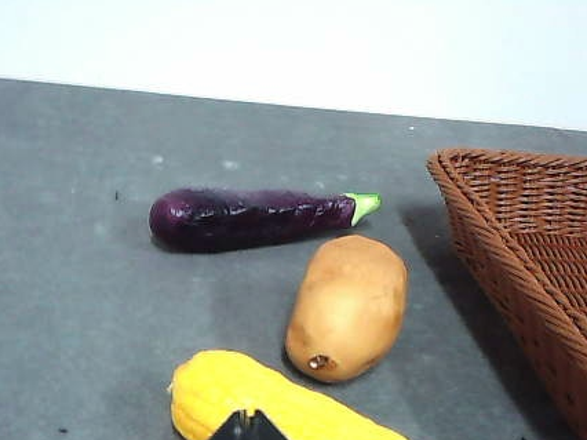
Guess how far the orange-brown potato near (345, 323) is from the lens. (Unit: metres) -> roughly 0.293 metres
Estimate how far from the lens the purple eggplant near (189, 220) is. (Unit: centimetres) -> roughly 39.5 centimetres
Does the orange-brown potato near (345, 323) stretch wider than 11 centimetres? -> no
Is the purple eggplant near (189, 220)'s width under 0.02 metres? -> no
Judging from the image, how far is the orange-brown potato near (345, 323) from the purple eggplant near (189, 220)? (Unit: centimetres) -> roughly 14.5 centimetres
